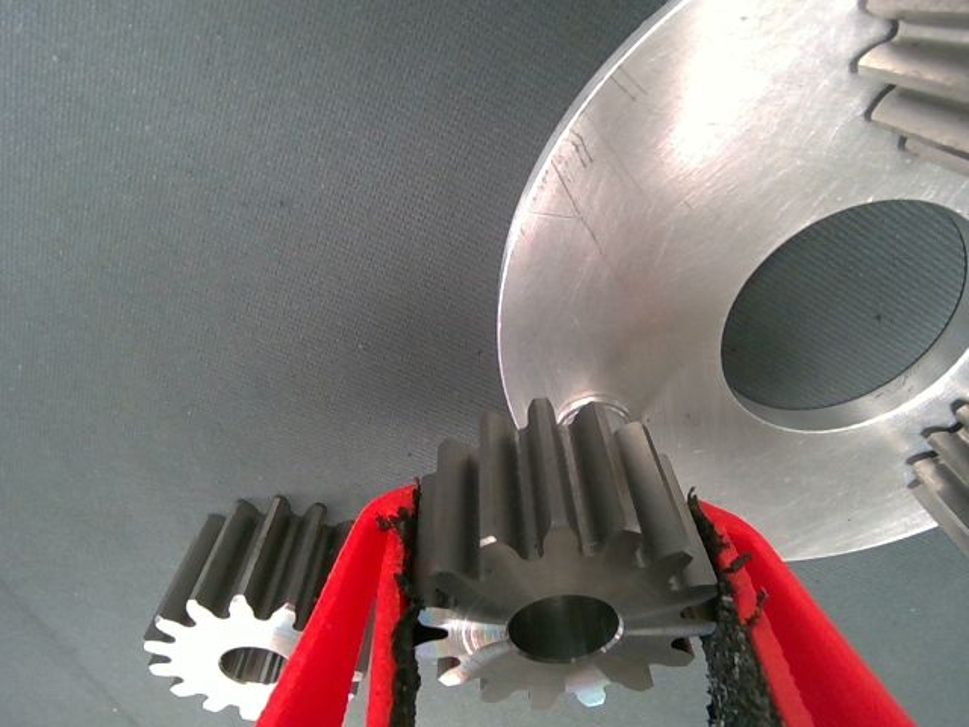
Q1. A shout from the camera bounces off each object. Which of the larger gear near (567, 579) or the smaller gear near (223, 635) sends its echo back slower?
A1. The smaller gear.

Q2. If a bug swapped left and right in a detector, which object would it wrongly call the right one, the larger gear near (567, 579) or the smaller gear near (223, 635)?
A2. The smaller gear.

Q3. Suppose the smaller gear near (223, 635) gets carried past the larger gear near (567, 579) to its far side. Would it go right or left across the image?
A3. Right.

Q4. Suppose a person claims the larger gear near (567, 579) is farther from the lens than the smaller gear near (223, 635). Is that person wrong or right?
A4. Wrong.

